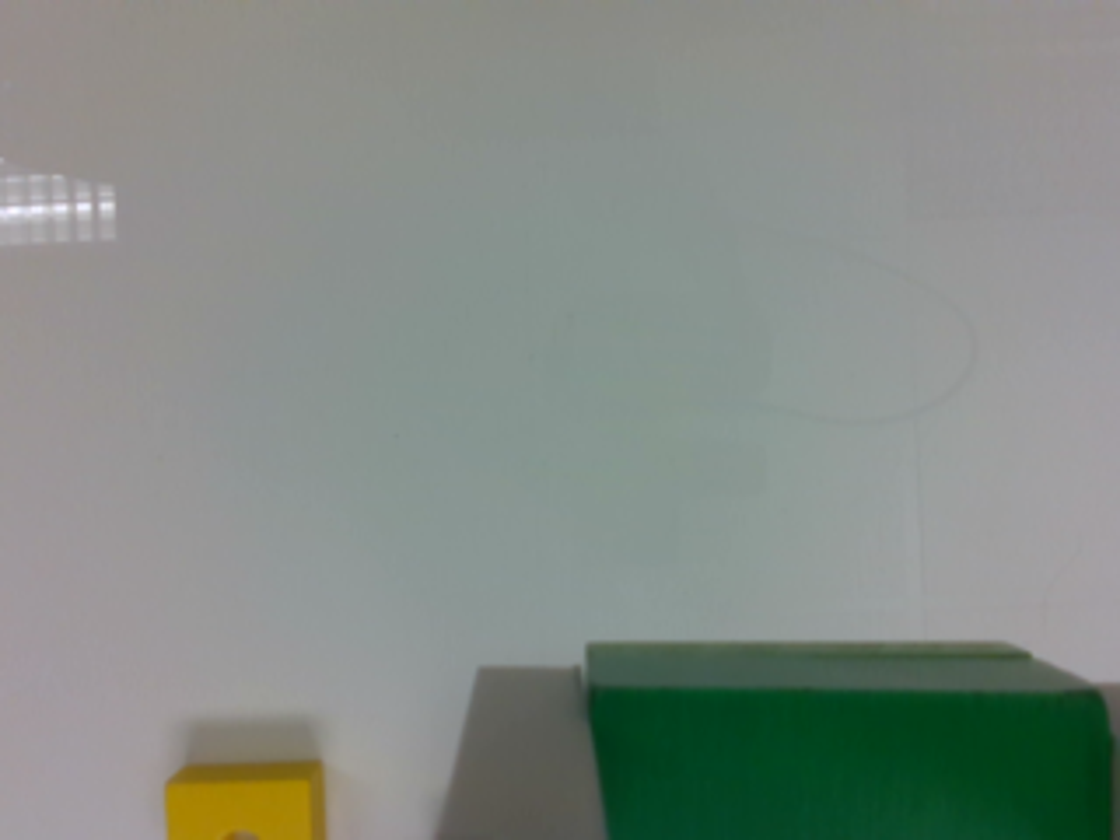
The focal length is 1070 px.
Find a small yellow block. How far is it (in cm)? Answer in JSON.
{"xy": [215, 799], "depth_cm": 37.0}
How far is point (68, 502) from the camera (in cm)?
38.4
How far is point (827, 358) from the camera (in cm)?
38.0
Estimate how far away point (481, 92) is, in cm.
37.9
